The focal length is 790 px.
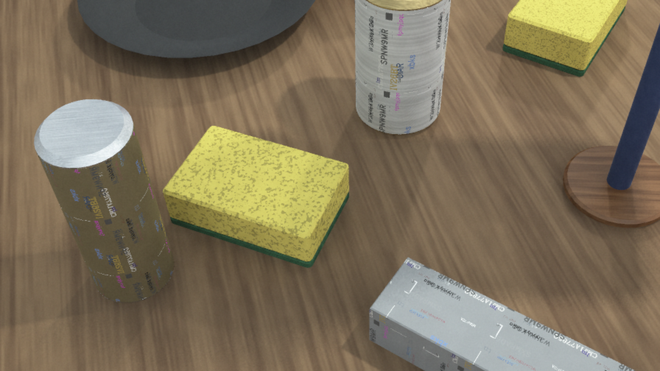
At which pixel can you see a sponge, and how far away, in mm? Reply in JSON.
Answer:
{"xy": [258, 195], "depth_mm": 520}

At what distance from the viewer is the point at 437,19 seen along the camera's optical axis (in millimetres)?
528

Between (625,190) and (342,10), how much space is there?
30.1cm

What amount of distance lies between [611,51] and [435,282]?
31.2cm

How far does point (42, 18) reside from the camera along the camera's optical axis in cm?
71.9

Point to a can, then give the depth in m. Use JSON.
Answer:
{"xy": [107, 197], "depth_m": 0.430}

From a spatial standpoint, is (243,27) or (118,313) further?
(243,27)

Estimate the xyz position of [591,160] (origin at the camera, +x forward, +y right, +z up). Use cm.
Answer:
(56.8, 18.9, 1.8)

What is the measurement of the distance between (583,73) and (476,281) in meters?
0.228

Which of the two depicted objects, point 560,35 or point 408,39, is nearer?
point 408,39

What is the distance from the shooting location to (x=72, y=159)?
1.340 feet

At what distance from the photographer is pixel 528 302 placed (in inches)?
19.62

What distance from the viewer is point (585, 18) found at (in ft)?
2.072

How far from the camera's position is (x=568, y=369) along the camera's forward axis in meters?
0.426

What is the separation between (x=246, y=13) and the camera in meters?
0.707

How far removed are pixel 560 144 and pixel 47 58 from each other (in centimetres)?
43.4

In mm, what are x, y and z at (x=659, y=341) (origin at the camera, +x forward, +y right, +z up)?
(476, 200, -95)

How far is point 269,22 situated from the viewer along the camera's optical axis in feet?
2.255

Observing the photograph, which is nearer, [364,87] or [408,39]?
[408,39]
